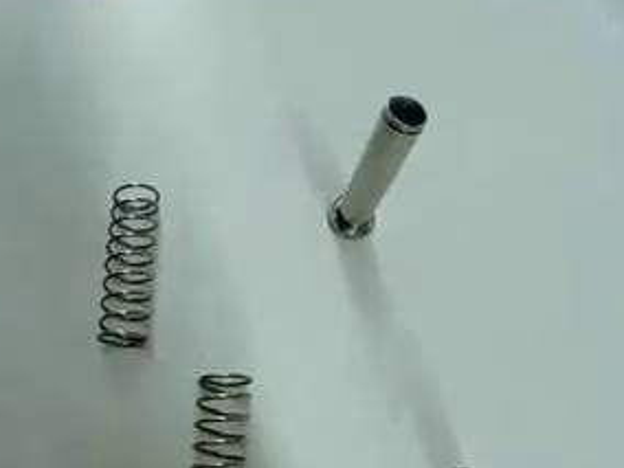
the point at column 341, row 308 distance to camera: 14.5 centimetres
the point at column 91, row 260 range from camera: 13.5 centimetres
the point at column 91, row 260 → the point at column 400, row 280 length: 10.1 centimetres
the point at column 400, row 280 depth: 15.4 centimetres
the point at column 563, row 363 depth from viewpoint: 15.4 centimetres
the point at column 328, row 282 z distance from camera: 14.8 centimetres
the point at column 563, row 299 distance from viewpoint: 16.7 centimetres
